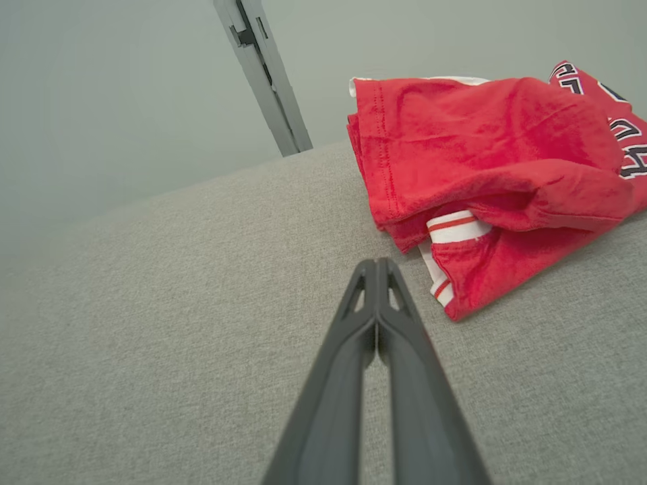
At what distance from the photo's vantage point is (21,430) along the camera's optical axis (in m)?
0.226

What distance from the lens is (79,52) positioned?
0.614 metres

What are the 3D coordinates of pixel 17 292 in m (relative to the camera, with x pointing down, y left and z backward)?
(0.052, 0.319, -0.372)

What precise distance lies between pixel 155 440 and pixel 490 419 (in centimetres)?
17.3

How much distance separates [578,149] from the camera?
17.5 centimetres

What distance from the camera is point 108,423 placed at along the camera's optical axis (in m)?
0.205

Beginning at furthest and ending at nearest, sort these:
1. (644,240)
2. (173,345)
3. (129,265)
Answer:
(129,265) → (173,345) → (644,240)

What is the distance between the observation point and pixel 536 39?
0.588 m

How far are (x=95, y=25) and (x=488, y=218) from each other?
72.5cm

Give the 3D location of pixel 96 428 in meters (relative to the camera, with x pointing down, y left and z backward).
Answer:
(0.109, 0.133, -0.206)

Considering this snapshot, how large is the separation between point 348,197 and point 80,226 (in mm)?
387

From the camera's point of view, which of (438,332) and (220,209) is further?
(220,209)

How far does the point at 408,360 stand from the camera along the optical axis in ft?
0.219

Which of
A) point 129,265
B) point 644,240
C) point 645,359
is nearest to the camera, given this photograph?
point 645,359

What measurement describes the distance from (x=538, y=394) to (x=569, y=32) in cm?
75.5

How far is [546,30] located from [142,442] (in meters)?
0.833

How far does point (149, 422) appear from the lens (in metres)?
0.196

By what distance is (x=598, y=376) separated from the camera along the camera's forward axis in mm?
133

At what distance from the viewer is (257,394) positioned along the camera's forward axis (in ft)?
0.608

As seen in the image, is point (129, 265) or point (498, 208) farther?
point (129, 265)

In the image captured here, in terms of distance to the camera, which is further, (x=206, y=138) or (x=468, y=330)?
(x=206, y=138)

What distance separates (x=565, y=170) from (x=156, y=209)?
0.417 meters

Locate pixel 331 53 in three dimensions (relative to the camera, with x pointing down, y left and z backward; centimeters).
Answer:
(-35.4, -1.6, -61.8)
